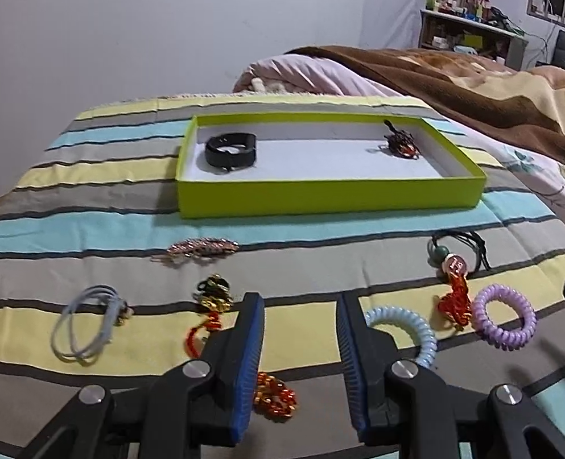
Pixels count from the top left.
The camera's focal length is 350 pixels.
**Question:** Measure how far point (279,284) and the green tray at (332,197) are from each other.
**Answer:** 89 mm.

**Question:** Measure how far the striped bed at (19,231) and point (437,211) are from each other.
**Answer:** 376 mm.

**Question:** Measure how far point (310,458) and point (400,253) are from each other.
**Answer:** 164 mm.

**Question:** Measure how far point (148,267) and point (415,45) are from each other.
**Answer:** 2596 mm.

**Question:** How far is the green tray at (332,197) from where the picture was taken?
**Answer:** 275 mm.

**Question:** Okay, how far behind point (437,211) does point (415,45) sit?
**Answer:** 1871 mm.

